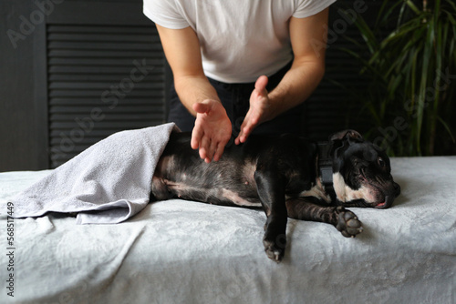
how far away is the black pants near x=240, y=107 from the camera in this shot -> around 2.19 metres
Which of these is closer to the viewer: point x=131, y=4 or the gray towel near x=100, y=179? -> the gray towel near x=100, y=179
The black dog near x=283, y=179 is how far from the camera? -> around 1.66 metres
